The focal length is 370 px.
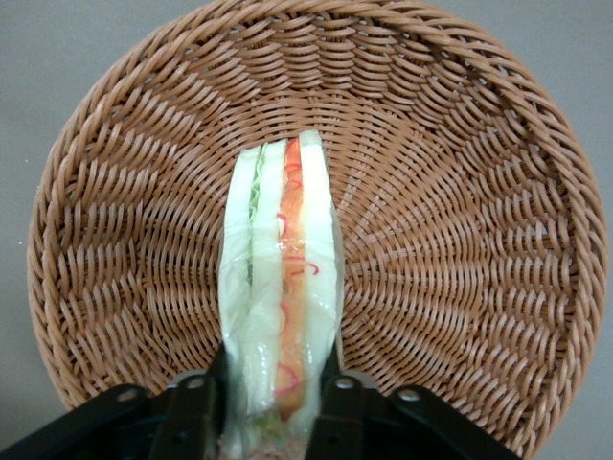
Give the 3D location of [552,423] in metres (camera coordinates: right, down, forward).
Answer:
(0.126, 0.097, 0.191)

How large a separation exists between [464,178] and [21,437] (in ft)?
1.114

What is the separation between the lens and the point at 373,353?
233 mm

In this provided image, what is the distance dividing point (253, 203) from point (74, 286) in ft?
0.385

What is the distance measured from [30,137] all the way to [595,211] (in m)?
0.324

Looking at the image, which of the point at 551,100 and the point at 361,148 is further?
the point at 361,148

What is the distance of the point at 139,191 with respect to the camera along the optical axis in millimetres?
217

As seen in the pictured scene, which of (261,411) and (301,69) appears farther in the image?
(301,69)

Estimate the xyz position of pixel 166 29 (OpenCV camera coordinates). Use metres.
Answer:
(-0.067, -0.096, 0.173)

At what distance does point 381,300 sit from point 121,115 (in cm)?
17.7

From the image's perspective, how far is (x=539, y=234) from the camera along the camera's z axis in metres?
0.197

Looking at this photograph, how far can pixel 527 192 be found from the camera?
0.198 meters

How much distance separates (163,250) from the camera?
0.227 m

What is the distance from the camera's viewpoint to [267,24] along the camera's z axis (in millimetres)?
178

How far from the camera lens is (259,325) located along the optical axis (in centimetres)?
13.4

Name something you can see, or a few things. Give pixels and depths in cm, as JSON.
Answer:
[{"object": "basket", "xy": [460, 240], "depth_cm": 22.3}, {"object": "sandwich", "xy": [283, 278], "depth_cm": 14.2}]

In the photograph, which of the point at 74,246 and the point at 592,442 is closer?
the point at 74,246

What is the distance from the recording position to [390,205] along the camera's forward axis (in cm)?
22.1
